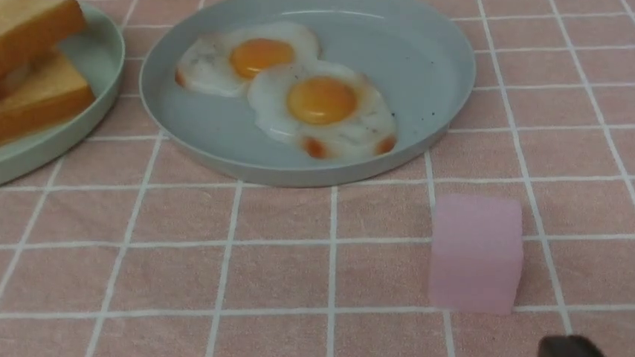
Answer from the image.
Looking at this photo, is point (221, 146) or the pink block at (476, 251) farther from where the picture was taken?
point (221, 146)
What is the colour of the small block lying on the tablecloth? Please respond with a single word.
Pink
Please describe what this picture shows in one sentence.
The picture shows two fried eggs on a grey plate, part of another plate holding slices of bread, and a small pink block, all on a pinkish tablecloth with a white grid pattern.
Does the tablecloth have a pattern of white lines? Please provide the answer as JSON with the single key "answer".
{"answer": "yes"}
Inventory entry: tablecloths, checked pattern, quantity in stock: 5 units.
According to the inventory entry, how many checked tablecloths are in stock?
There are 5 units in stock.
